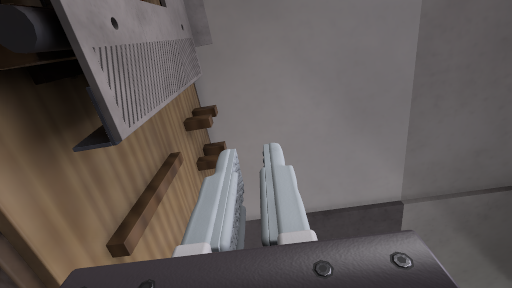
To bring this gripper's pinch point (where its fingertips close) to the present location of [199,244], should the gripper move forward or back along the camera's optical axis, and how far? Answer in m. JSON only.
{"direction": "back", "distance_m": 0.073}

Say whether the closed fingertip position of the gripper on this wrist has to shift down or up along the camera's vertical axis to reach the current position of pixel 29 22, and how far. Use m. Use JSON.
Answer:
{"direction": "up", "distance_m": 0.083}

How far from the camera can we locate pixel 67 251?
21.6cm

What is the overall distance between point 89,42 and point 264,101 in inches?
25.49

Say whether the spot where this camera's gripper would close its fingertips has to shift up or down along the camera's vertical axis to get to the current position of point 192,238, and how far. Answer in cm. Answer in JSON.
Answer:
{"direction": "down", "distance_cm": 1.9}

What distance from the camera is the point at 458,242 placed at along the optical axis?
101.8cm

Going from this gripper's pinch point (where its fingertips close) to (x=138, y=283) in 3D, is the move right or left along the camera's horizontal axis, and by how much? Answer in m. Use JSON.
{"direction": "left", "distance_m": 0.028}

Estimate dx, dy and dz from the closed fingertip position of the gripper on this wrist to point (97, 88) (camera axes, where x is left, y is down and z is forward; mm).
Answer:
(102, -50, 4)

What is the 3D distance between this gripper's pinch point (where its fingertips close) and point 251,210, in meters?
0.861

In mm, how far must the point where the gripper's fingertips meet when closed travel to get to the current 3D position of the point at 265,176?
40

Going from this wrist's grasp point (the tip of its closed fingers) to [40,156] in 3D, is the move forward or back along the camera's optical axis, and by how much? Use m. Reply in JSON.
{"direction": "forward", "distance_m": 0.052}

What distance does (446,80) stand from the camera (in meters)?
0.755

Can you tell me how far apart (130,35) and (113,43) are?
3.2 cm

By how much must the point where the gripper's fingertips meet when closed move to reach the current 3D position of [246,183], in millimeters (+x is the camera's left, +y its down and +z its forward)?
(35, 138, 766)

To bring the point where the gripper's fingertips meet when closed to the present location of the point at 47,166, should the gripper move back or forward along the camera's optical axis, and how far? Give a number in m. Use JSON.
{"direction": "forward", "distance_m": 0.057}

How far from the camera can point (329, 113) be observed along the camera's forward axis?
0.801 metres

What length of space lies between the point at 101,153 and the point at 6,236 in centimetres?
11.3

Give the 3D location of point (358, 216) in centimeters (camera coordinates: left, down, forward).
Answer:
(-40.9, 28.9, 95.6)

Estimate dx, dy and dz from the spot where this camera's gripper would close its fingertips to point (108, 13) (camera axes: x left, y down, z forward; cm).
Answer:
(10.8, -11.1, 2.6)

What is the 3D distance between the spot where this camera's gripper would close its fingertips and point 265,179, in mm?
42
